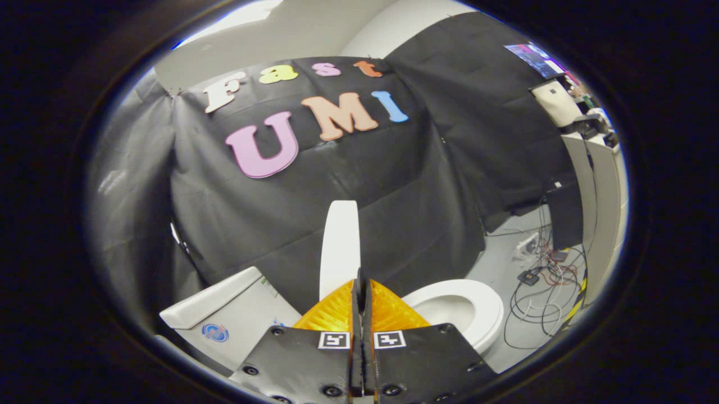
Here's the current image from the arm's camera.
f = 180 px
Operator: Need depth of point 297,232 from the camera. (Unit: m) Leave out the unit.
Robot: 0.693
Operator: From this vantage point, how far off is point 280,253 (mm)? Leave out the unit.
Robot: 645
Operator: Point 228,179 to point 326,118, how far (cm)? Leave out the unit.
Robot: 56.3
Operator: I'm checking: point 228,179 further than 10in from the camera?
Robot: yes
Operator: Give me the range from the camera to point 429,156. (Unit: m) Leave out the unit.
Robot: 1.088
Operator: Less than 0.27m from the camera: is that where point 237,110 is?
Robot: no
